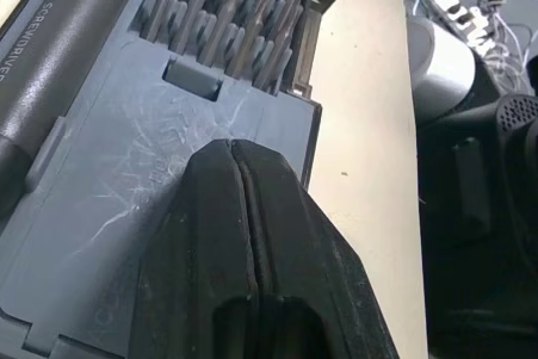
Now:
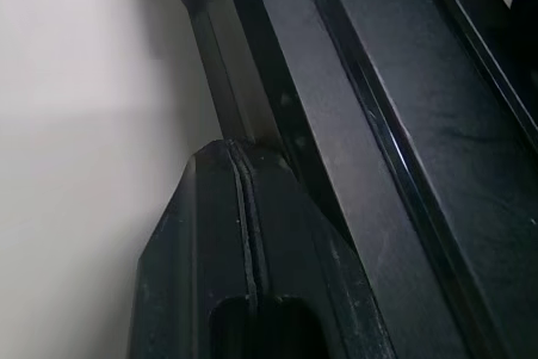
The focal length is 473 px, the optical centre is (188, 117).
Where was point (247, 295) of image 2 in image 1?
on the gripper
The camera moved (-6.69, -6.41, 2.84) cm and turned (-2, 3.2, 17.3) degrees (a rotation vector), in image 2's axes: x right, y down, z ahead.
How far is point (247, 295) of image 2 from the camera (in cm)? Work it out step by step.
Match in image 1: it moves with the camera, so can't triangulate
Depth by eye ≈ 5.6 cm
